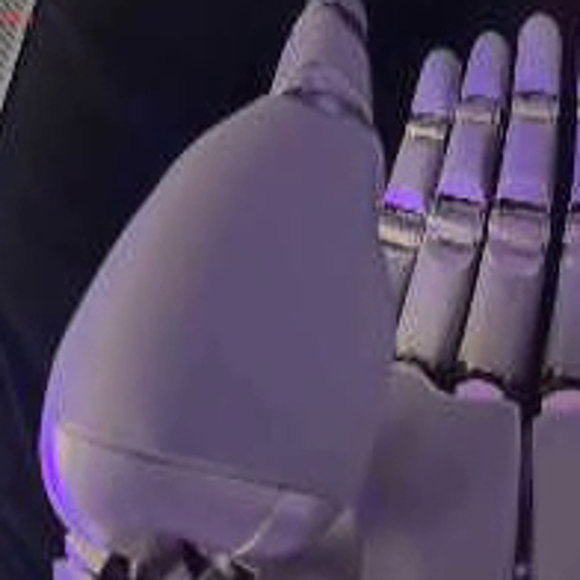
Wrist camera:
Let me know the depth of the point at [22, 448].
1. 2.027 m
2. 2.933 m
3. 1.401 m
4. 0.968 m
4
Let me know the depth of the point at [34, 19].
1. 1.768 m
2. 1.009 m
2
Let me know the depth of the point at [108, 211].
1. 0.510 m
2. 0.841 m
2
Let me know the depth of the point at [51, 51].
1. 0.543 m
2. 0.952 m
2
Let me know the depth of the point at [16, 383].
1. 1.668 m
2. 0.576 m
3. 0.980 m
3
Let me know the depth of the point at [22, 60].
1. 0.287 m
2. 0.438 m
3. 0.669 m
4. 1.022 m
4
